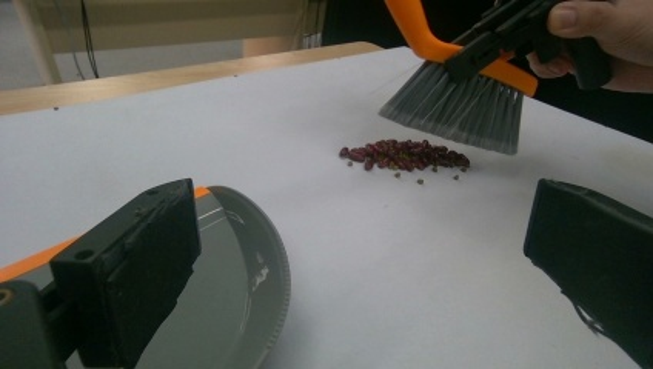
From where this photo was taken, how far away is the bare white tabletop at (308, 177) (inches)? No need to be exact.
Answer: 12
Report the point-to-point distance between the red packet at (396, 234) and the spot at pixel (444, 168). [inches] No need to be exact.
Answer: No red packet visible
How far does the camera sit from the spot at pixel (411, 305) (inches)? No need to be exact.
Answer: 8
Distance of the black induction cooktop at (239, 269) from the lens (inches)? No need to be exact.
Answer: Black induction cooktop not found
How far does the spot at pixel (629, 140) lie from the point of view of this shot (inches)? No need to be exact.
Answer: 19
